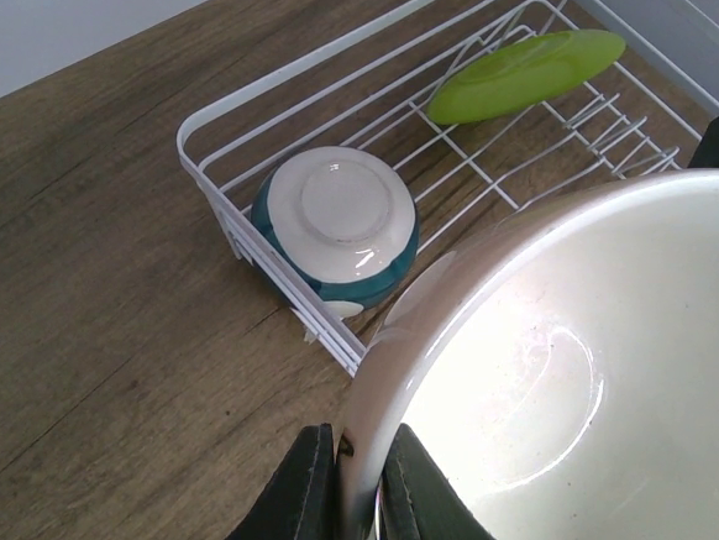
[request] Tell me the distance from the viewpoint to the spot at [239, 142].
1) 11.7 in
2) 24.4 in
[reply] 1) 11.7 in
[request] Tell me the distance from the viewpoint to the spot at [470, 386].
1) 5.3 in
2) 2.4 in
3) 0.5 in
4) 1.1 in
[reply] 1) 5.3 in
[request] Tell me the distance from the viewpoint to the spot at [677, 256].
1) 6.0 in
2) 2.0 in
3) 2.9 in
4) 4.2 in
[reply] 4) 4.2 in
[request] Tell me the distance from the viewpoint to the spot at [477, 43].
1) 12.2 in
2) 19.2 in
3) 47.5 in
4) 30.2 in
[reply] 2) 19.2 in
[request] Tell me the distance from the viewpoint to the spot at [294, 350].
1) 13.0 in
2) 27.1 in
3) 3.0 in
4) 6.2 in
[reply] 1) 13.0 in
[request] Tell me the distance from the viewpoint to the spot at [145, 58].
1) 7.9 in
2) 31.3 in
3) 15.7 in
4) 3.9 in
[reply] 3) 15.7 in
